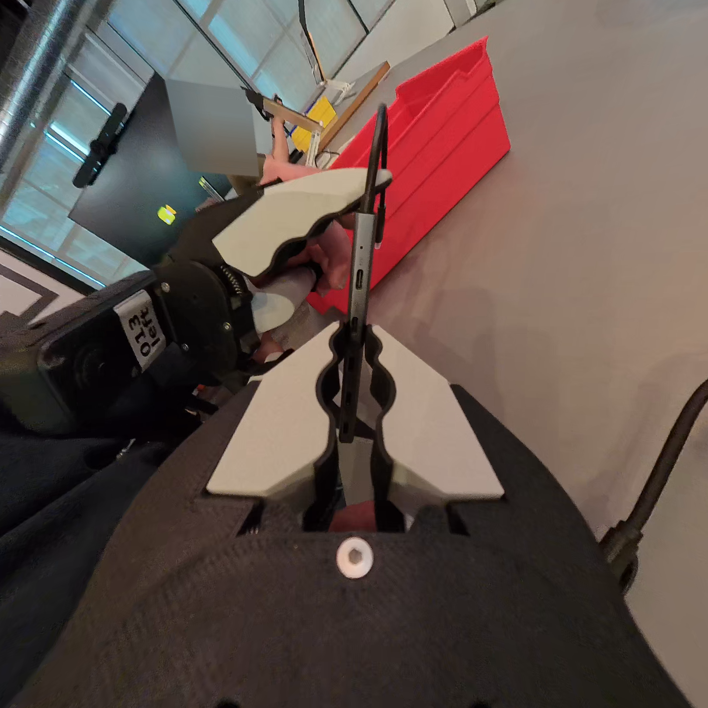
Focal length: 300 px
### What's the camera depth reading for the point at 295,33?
145.3 inches.

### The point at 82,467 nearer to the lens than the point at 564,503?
No.

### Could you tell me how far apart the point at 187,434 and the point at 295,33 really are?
206.9 inches.

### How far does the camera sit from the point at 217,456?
2.8 inches.

